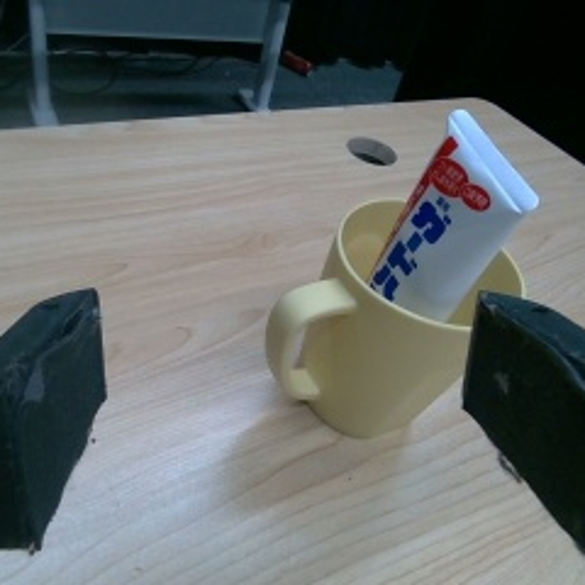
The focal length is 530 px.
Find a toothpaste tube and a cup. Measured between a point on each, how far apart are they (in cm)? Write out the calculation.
Toothpaste tube: pixel (471, 198), depth ≈ 18.5 cm
Cup: pixel (379, 359), depth ≈ 22.9 cm
Gap in the image plane ≈ 6.5 cm
Depth gap = 22.9 - 18.5 = 4.4 cm
Straight-line distance = √(gap in the image plane² + depth gap²) = √(6.5² + 4.4²) = 7.8 cm
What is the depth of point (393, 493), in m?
0.265
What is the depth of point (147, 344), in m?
0.301
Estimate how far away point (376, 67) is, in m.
2.357
